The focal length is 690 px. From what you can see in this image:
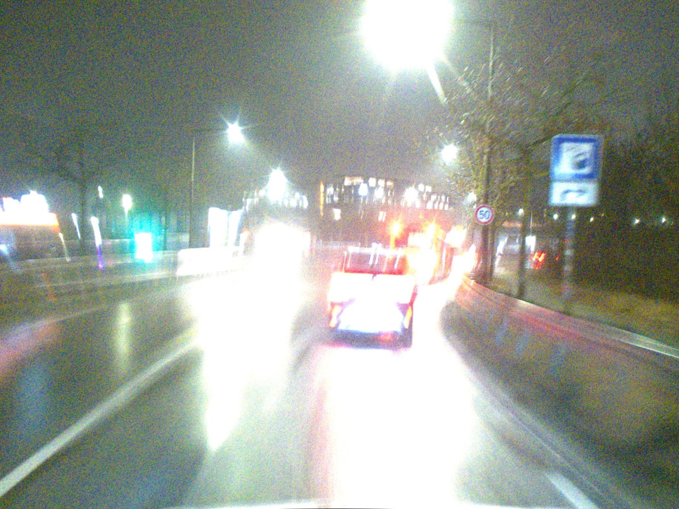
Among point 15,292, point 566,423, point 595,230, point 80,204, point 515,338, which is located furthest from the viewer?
point 80,204

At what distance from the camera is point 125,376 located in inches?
325

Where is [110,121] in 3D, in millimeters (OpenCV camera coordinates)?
(-8703, -4818, 25965)

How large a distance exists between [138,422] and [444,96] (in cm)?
925

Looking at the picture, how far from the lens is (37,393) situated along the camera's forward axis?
719 centimetres

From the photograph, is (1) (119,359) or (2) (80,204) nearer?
(1) (119,359)

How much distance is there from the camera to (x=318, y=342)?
12.3 metres

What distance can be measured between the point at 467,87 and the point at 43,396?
9.90 m

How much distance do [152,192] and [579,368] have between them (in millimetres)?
32190

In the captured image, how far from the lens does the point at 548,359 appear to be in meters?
9.82

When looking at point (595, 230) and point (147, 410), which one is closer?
point (147, 410)

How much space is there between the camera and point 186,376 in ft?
27.1

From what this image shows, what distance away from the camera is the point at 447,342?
12.5 m

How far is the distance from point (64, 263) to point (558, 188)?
89.9ft

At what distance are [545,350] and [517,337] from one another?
2201mm

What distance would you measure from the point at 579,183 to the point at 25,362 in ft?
26.0

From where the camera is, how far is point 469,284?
18.6 metres

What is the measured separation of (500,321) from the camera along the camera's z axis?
14.7 m

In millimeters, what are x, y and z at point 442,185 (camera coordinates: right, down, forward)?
(3235, -2061, 21457)

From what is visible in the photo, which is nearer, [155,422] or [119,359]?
[155,422]

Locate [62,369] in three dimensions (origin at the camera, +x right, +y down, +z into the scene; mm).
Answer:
(-3607, 1423, 8892)

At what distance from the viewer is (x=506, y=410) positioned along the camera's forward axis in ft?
23.2

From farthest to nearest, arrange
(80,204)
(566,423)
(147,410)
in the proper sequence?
(80,204), (147,410), (566,423)
